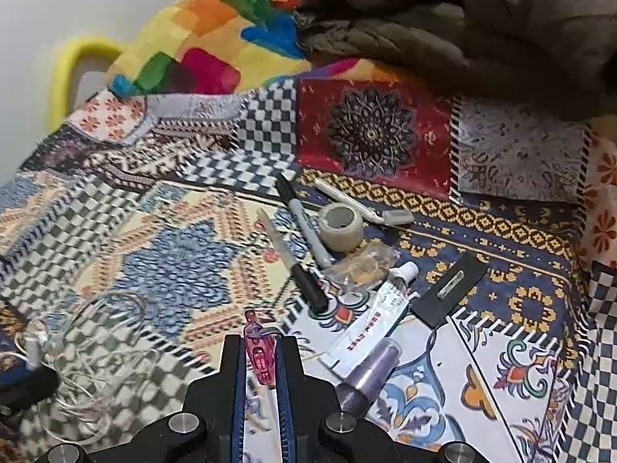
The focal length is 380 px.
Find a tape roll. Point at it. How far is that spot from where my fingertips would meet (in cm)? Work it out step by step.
Where the fingertips would meet: pixel (256, 359), depth ≈ 12.9 cm
Tape roll: pixel (342, 226), depth ≈ 32.0 cm
Forward = object depth - fingertip depth = 32.0 - 12.9 = 19.1 cm
Right of the fingertips ≈ 7.5 cm
Down from the fingertips ≈ -6.0 cm
Straight-line distance = √(forward² + right² + down²) = √(19.1² + 7.5² + (-6.0)²) = 21.4 cm
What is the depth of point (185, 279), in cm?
34.3
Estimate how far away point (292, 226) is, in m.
0.352
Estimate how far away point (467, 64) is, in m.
0.308
